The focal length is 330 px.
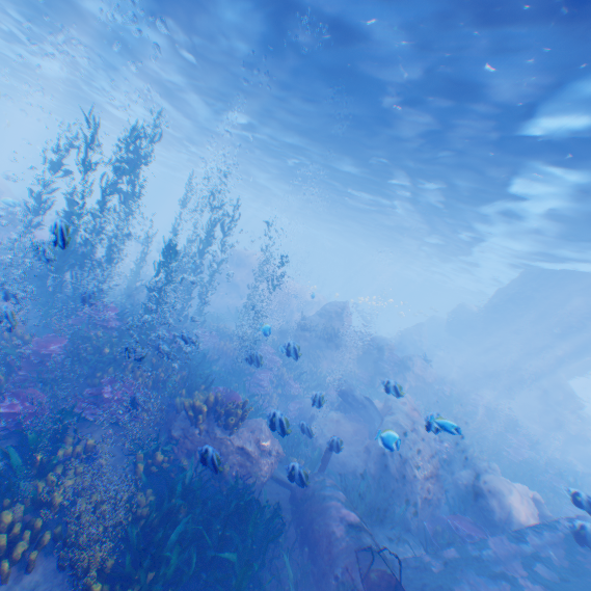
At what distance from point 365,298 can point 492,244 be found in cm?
1632

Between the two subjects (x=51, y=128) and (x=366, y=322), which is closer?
(x=366, y=322)

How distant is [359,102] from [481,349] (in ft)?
84.0

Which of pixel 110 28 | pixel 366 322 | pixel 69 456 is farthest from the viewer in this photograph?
pixel 366 322

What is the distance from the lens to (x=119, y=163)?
431 inches

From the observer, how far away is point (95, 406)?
313 inches

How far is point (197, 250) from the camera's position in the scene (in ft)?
51.8

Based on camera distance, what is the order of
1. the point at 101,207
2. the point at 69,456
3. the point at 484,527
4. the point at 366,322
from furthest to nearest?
the point at 366,322 > the point at 101,207 > the point at 484,527 > the point at 69,456

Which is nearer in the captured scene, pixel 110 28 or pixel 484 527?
pixel 484 527

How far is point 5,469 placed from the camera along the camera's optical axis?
608 cm

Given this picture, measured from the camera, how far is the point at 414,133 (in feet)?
47.9

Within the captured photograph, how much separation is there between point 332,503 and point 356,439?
228 inches

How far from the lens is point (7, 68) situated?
29.3 metres

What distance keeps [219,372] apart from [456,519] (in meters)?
9.87

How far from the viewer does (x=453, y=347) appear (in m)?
33.2

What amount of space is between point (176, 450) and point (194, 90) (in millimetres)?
18918

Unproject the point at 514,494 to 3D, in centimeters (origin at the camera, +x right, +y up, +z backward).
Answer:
(643, -589, -981)

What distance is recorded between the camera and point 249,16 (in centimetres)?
1123

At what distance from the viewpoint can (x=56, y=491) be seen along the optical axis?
573cm

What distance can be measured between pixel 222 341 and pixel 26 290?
848 cm

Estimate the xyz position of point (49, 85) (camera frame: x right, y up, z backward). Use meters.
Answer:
(-22.27, 18.85, -29.90)

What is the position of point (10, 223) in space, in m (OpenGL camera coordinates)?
(-19.23, 4.79, -21.89)

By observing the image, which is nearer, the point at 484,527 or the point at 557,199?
the point at 484,527
